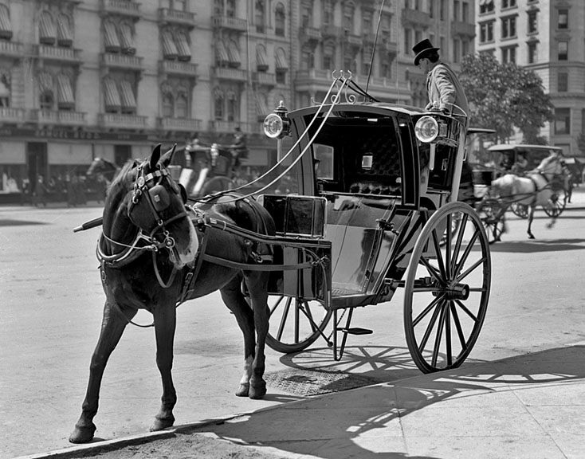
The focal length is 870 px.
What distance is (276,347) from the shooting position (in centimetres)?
746

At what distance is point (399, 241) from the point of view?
23.0 ft

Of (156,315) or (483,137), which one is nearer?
(156,315)

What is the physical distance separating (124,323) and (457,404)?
2.15m

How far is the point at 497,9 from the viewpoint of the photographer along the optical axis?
239 feet

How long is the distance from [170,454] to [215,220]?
1676mm

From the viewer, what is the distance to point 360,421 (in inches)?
205

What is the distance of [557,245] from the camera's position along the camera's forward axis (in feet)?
57.2

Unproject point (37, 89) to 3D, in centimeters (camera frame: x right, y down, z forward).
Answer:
(-1203, -659, 4078)

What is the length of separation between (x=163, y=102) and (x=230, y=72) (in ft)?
14.1

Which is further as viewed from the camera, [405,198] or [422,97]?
[422,97]

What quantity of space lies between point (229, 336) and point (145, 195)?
355 centimetres

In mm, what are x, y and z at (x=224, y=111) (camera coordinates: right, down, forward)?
(-3796, -6593, 48250)

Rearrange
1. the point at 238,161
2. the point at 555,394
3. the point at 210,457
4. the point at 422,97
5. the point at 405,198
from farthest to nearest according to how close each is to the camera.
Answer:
1. the point at 422,97
2. the point at 238,161
3. the point at 405,198
4. the point at 555,394
5. the point at 210,457

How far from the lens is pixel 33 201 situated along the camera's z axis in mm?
39062

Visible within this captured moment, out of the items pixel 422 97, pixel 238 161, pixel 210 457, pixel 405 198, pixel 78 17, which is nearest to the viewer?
pixel 210 457

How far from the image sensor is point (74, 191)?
37.0 metres

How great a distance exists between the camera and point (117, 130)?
43.5 m

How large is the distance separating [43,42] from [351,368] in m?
36.9

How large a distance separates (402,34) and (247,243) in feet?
154

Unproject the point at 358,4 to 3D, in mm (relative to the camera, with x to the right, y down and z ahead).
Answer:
(3886, -13307, 51188)

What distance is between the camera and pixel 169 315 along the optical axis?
5.20m

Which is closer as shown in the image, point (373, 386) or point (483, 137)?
point (373, 386)
